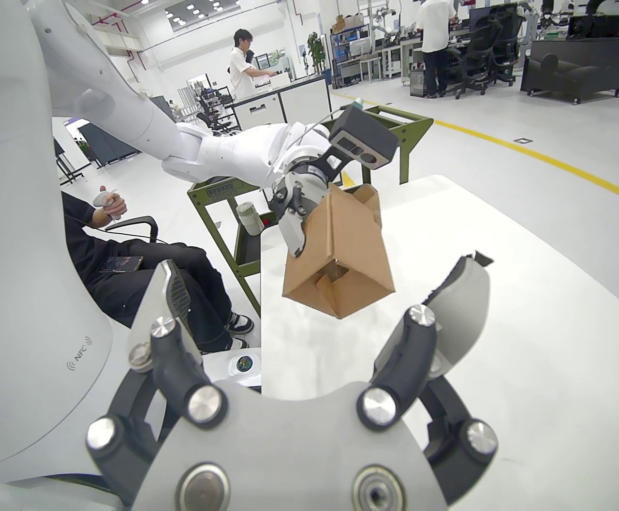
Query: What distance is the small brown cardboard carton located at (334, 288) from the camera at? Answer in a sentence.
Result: The camera is separated from the small brown cardboard carton located at (334, 288) by 24.8 centimeters.
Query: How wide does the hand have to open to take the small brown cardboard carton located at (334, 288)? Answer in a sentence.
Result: Measured across, the small brown cardboard carton located at (334, 288) comes to 10.2 centimeters.
